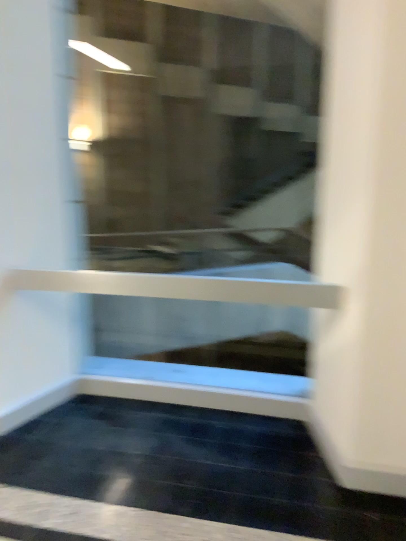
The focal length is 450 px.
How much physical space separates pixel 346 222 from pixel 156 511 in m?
1.57

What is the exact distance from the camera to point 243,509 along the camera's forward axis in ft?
6.68

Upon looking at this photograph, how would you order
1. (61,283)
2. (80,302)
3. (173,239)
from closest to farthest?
1. (61,283)
2. (80,302)
3. (173,239)

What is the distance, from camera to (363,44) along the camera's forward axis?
1.90 metres

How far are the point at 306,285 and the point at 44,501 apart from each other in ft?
5.32

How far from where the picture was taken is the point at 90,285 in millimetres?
2527

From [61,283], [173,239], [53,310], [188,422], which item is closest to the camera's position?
[61,283]

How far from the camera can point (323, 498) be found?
2.11m

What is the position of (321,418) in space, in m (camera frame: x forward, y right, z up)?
(2.40, 0.63, -0.80)

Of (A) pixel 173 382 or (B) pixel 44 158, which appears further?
(A) pixel 173 382

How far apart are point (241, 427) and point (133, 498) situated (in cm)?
82

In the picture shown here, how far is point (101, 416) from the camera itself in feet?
9.25

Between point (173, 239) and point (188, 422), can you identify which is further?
point (173, 239)

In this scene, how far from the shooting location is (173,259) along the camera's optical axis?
4.83m

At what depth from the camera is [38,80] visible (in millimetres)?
2654

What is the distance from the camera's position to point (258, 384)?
298cm

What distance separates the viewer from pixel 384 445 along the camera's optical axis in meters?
2.16

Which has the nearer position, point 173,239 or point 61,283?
point 61,283

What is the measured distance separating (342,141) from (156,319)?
3.04 meters

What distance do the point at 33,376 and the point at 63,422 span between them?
35 centimetres

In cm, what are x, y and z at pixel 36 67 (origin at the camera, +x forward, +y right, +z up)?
(262, -98, 117)

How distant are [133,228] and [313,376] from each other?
242 centimetres

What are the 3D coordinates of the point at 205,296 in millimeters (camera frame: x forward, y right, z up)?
(2439, 7, -146)
